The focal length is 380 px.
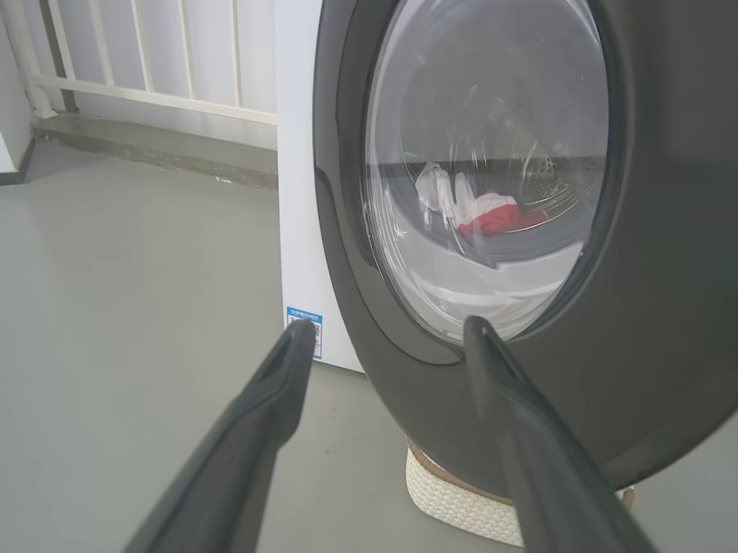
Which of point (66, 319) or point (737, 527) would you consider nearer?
point (737, 527)

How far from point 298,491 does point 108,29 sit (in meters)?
1.741

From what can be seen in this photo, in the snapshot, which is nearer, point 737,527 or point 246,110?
point 737,527

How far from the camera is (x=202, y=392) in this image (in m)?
0.674

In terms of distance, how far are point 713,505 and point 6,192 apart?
2109 mm

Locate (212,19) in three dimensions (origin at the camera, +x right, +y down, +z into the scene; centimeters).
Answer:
(-52.2, -86.1, 128.9)

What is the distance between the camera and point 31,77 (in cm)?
156.3

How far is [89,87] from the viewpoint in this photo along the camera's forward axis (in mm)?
1554

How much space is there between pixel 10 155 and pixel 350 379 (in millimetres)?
1511

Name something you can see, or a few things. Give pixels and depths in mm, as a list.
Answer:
- white railing [150, 61]: 1438 mm
- low grey ledge [150, 150]: 1529 mm

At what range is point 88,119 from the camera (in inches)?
68.29

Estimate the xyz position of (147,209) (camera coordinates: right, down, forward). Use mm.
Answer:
(-735, -223, 1283)

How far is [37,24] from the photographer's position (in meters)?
1.468

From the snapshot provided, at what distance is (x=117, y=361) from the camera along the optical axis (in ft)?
2.358

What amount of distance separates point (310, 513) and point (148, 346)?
1.571 feet

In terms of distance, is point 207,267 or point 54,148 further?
point 54,148

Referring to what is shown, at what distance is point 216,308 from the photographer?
0.877 metres

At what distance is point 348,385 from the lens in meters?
0.714
